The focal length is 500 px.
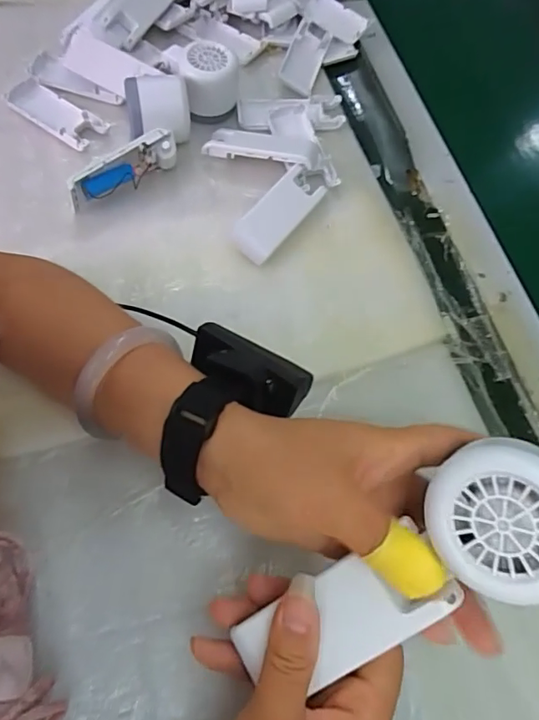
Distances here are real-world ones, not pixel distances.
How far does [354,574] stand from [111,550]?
0.549 feet

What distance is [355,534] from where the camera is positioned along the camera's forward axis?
22.3 cm

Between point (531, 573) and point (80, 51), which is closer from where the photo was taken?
point (531, 573)

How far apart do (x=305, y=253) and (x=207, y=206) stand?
98 millimetres

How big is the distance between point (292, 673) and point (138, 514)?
14.9cm

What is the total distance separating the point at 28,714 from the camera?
254 millimetres

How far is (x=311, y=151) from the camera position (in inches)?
17.80

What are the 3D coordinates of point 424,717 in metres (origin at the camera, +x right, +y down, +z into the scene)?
(0.087, 0.202, 0.314)

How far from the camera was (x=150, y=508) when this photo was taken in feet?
1.113

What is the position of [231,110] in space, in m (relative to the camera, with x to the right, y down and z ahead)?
(-0.039, -0.252, 0.485)

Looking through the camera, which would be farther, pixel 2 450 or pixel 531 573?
pixel 2 450

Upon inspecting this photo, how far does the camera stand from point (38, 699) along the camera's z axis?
261mm

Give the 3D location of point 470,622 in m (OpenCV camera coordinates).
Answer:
(0.086, 0.112, 0.236)

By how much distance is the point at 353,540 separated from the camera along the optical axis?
22.5cm

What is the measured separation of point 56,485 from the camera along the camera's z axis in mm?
331

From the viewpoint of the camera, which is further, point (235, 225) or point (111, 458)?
point (235, 225)

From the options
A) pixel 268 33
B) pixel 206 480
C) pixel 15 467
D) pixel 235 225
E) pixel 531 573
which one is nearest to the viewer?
pixel 531 573

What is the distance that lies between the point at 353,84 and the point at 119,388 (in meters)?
0.438

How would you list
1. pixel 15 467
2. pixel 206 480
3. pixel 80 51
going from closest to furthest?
pixel 206 480 → pixel 15 467 → pixel 80 51

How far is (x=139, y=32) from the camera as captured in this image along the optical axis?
0.489 meters

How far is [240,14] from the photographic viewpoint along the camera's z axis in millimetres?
522

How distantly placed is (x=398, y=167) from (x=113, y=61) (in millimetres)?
299

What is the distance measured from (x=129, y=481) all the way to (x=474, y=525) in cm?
21.9
